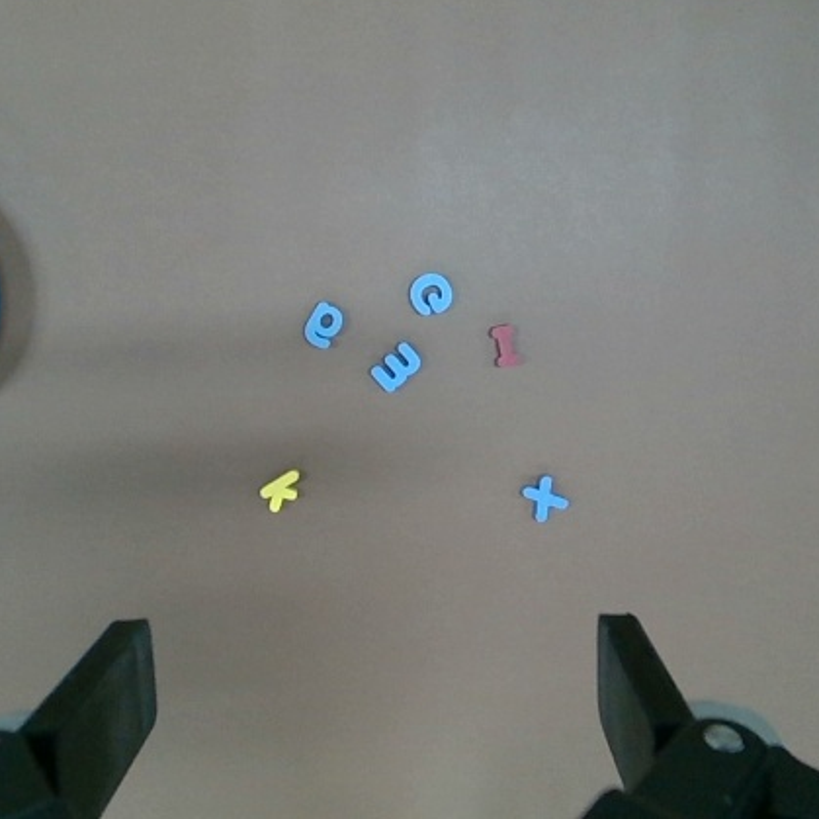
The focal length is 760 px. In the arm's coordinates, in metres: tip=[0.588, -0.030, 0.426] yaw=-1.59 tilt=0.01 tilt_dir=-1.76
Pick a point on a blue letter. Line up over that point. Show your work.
Blue letter: at (393, 370)
Where the gripper would land: (400, 366)
Error right in the picture ≈ -0.006 m
Error up in the picture ≈ -0.003 m
Picture right, in the arm's axes = (cos(yaw), sin(yaw)) = (cos(-1.59), sin(-1.59)) = (-0.019, -1.000)
Picture up, in the arm's axes = (-sin(yaw), cos(yaw)) = (1.000, -0.019)
Move = error right × picture right + error up × picture up = -0.006 × (-0.019, -1.000) + (-0.003) × (1.000, -0.019) = (-0.003, 0.006) m
Target = tip + move = (0.588, -0.030) + (-0.003, 0.006) = (0.585, -0.024) m
Length of the move = √((-0.003)² + 0.006²) = 0.007 m
Lined up before moving (within 0.02 m)? 0.007 < 0.02, so yes
